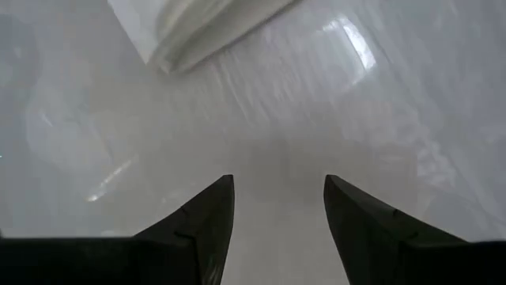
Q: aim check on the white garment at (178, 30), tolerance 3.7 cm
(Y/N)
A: N
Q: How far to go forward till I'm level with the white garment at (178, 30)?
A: Still 69 mm.
